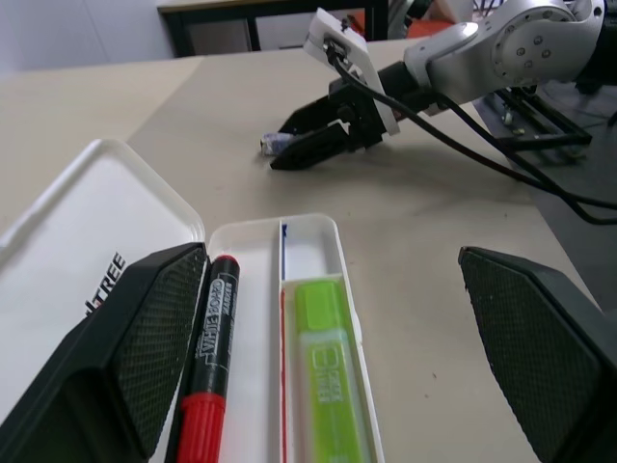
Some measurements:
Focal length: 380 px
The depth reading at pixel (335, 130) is 32 centimetres.
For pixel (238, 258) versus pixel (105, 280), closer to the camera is pixel (105, 280).
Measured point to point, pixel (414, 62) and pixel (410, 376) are 24 centimetres apart.
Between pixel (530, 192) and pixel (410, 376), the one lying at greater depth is pixel (530, 192).
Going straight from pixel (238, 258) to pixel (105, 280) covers 9 centimetres.
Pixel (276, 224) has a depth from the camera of 27 centimetres.
